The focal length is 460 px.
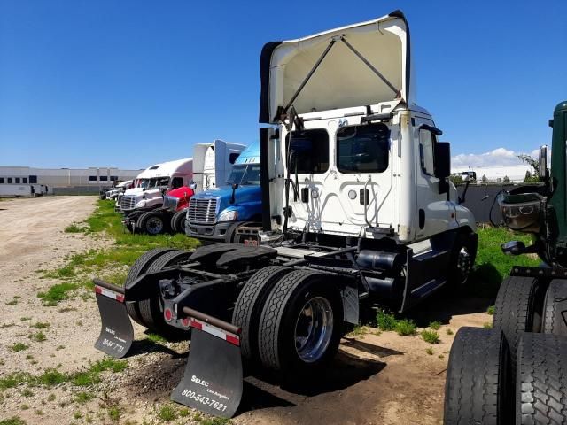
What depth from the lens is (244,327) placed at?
4.11 meters

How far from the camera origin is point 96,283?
203 inches

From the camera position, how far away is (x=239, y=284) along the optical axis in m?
4.72

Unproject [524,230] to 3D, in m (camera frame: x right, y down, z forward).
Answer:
(2.19, 0.17, 4.18)

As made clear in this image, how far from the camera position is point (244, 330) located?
4105 mm

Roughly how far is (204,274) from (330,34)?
3.90 metres

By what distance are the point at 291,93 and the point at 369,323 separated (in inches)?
147

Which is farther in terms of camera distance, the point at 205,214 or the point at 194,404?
the point at 205,214

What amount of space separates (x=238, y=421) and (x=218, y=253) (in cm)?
199

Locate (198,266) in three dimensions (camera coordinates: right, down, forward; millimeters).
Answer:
(-979, 620, 5316)

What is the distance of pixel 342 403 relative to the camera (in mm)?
4016

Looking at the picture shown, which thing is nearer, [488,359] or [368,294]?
[488,359]

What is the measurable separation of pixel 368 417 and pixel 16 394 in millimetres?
3210

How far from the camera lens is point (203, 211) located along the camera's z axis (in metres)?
11.9

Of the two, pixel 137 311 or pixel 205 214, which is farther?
pixel 205 214

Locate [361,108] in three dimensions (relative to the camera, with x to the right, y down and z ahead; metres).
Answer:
(1.10, -1.45, 6.42)

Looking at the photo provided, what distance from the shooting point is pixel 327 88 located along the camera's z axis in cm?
753

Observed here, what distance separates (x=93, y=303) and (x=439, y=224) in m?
5.68

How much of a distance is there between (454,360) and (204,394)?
7.09 feet

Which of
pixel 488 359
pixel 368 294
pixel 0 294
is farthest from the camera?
pixel 0 294

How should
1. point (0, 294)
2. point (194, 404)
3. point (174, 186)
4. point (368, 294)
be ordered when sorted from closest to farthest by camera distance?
point (194, 404)
point (368, 294)
point (0, 294)
point (174, 186)

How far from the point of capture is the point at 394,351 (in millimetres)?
5316

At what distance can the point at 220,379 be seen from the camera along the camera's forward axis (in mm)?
3898
